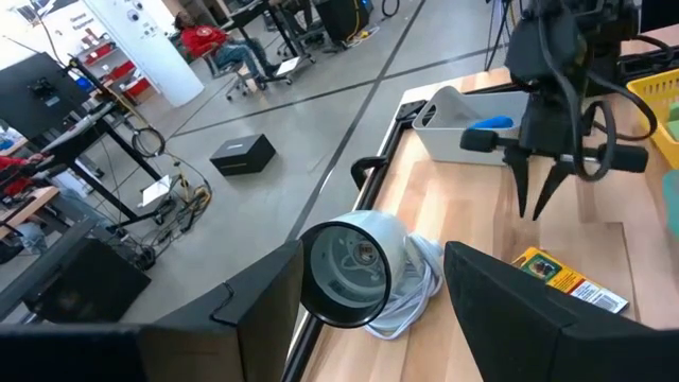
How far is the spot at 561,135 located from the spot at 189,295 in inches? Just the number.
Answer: 88.0
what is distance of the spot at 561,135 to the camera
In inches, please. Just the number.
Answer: 13.3
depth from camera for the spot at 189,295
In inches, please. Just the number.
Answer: 83.4
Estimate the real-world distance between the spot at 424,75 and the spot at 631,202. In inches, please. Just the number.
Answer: 99.9
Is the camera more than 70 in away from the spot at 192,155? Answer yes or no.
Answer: yes
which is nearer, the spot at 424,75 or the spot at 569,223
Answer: spot at 569,223
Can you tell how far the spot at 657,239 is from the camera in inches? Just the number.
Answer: 14.8
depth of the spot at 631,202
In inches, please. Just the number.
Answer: 16.5
